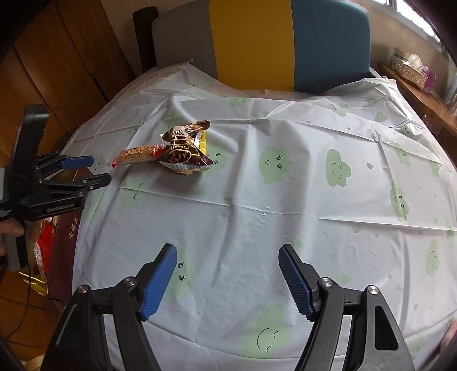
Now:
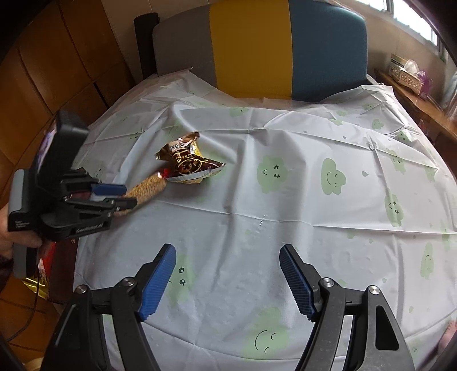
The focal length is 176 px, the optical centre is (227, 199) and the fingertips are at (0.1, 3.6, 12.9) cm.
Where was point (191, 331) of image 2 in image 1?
[191, 328]
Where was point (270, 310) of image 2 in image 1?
[273, 307]
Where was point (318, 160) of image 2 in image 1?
[323, 150]
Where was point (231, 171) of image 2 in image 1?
[232, 161]
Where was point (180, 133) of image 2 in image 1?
[180, 123]
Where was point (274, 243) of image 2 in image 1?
[277, 237]
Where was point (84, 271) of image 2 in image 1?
[83, 267]
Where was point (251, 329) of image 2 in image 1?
[253, 327]
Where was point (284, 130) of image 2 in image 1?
[286, 120]
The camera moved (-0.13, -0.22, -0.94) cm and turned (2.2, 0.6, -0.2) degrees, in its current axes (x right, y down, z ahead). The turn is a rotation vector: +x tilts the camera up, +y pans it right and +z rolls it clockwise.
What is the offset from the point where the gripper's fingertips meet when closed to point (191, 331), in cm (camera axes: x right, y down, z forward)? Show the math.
Match in image 1: (191, 328)
Lens distortion: too large to triangulate
Depth by eye ≈ 15.0 cm
Right of the camera ≈ -3.9 cm
Down from the camera ≈ 14.5 cm
Offset = (right, down, depth) - fingertips = (-3.9, 14.5, 15.0) - (0.1, 3.6, 12.9) = (-4.0, 10.9, 2.1) cm
Between the fingers? no
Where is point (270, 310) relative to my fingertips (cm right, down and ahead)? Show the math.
Match in image 1: (273, 307)
Lens distortion: too large to triangulate
Depth by eye ≈ 15.4 cm
Right of the camera ≈ 4.5 cm
Down from the camera ≈ 11.7 cm
Offset = (right, down, depth) - fingertips = (4.5, 11.7, 15.4) - (0.1, 3.6, 12.9) = (4.4, 8.1, 2.5) cm
Between the fingers? no
